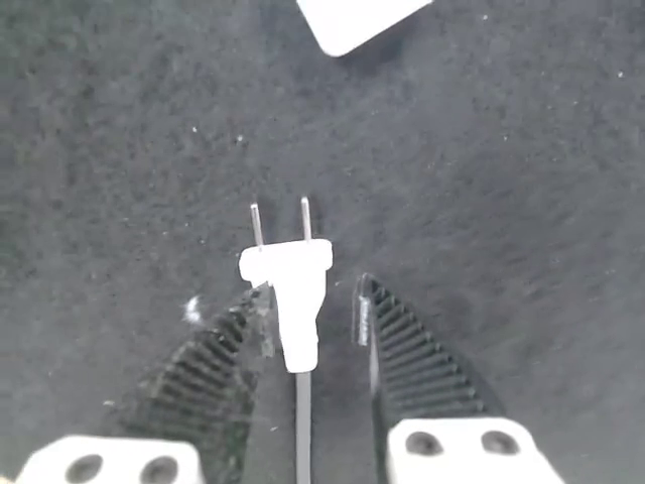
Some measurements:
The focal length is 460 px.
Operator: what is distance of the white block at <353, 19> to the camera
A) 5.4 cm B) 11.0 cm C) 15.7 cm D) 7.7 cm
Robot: B
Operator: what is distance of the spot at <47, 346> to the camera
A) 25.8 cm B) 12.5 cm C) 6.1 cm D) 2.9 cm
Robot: B
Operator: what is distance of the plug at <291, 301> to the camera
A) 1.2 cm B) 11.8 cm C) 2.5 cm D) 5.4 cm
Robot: B
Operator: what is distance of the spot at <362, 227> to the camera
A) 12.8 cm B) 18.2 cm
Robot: A
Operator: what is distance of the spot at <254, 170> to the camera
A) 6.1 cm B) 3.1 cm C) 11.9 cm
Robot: C
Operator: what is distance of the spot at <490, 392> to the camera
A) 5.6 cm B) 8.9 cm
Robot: B
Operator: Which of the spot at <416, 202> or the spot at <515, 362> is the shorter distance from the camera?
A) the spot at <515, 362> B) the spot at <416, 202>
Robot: B
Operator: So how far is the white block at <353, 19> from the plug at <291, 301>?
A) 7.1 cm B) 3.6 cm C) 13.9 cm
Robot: A
